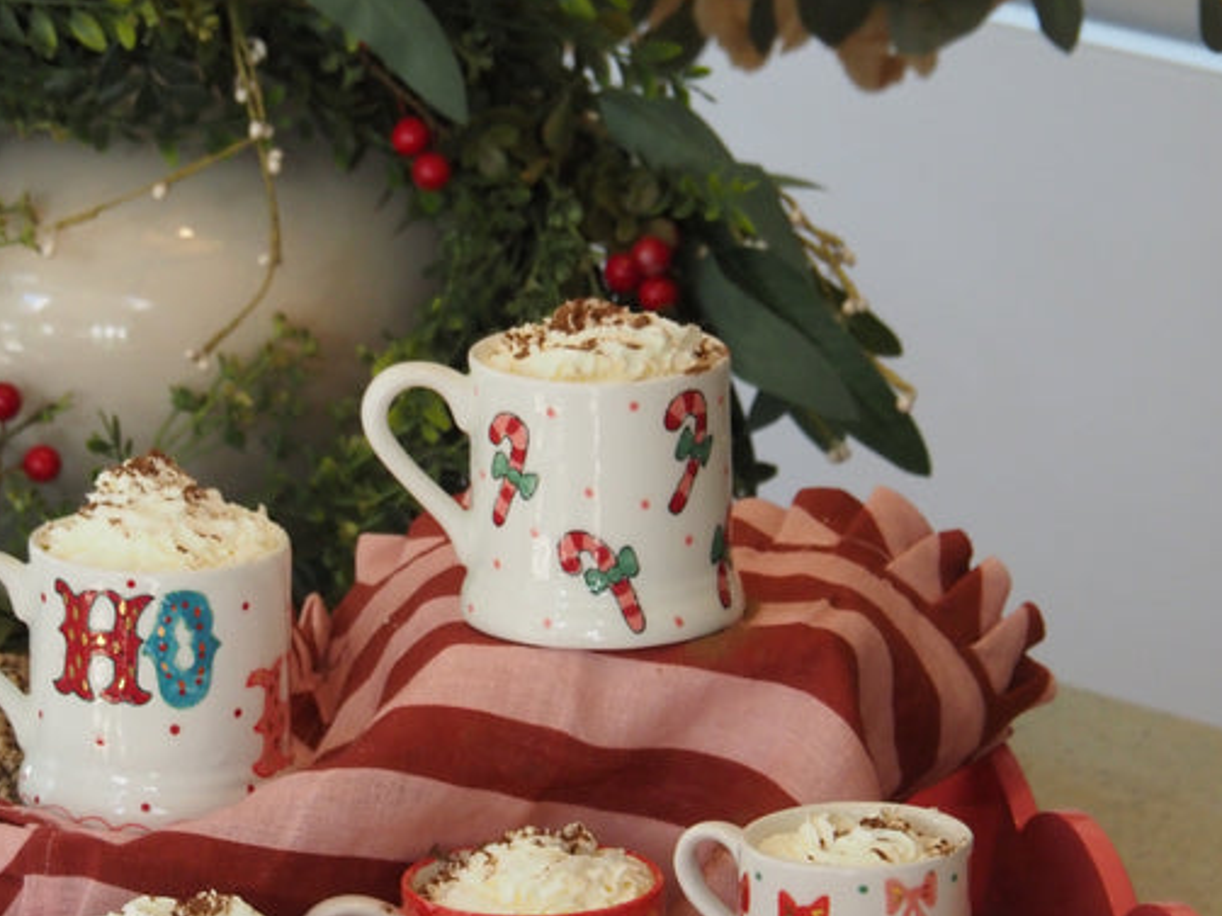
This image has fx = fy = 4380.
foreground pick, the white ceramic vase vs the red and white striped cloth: the red and white striped cloth
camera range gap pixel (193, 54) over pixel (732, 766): 0.22 meters
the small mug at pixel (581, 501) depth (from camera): 1.35 meters
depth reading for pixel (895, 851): 1.28 meters
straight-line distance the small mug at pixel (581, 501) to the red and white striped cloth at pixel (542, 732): 0.07 meters
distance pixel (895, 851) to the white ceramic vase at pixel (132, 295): 0.43 meters
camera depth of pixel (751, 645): 1.37 meters
